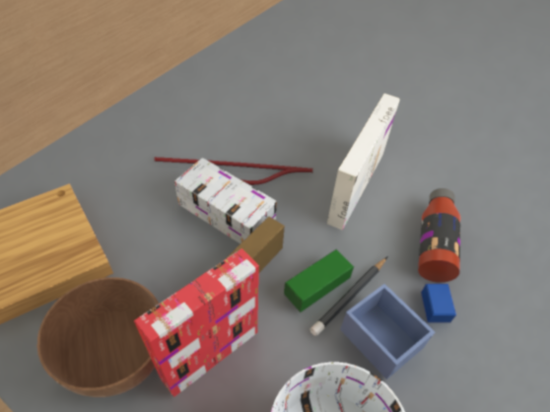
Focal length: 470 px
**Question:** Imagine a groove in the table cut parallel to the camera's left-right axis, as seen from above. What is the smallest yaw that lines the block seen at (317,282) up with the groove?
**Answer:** 38°

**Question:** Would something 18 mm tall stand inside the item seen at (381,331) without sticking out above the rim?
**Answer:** yes

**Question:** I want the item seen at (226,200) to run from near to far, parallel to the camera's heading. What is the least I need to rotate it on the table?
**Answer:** 56°

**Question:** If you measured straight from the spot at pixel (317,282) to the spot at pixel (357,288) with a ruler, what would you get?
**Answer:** 50 mm

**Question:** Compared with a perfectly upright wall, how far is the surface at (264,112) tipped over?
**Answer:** 90°

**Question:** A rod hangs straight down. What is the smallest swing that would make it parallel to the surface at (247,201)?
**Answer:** 90°

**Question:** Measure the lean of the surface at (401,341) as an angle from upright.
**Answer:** 90°

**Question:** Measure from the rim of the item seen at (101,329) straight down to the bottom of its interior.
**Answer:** 47 mm

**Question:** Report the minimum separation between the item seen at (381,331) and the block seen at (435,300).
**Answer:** 26 mm

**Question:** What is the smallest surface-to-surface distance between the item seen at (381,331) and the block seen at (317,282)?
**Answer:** 40 mm

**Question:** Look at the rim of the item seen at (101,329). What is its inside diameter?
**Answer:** 109 mm

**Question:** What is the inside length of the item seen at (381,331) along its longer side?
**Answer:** 62 mm

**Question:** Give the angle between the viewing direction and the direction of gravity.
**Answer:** 40°

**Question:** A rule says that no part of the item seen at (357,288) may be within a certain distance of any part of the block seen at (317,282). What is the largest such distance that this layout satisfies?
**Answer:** 9 mm

